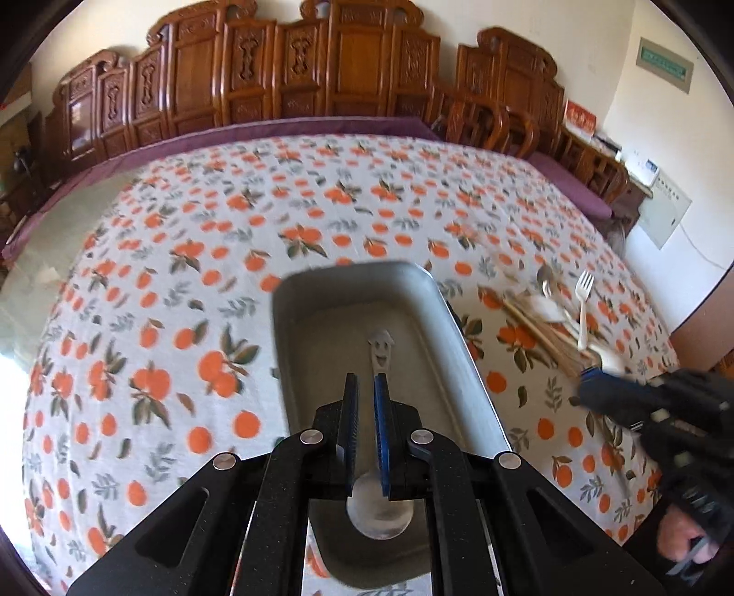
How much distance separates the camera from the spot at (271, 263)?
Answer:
The camera is 27.7 cm from the spot at (271, 263).
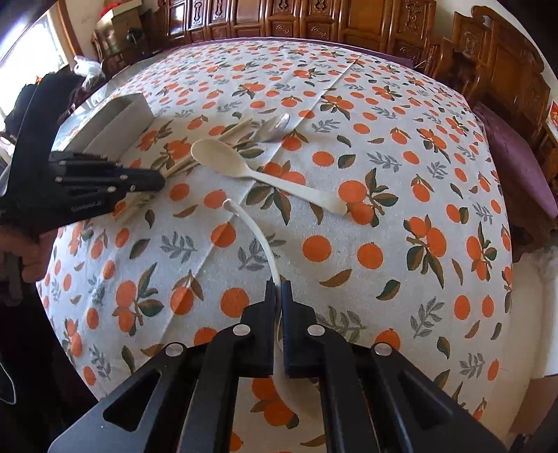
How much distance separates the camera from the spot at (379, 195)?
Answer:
The camera is 17.4 cm from the spot at (379, 195).
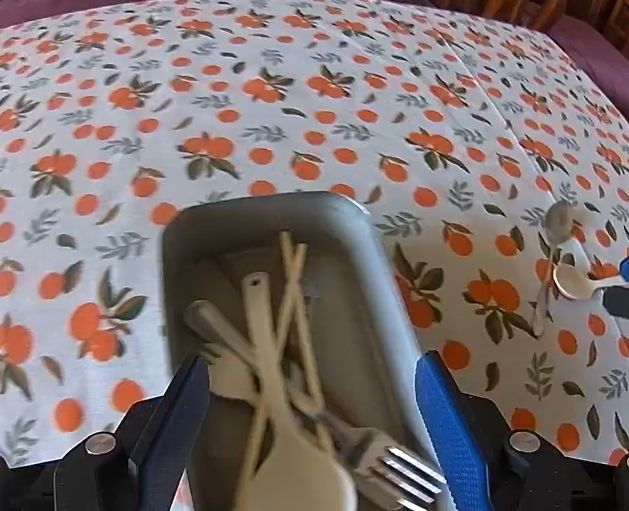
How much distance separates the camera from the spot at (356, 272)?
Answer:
The camera is 27.8 cm from the spot at (356, 272).
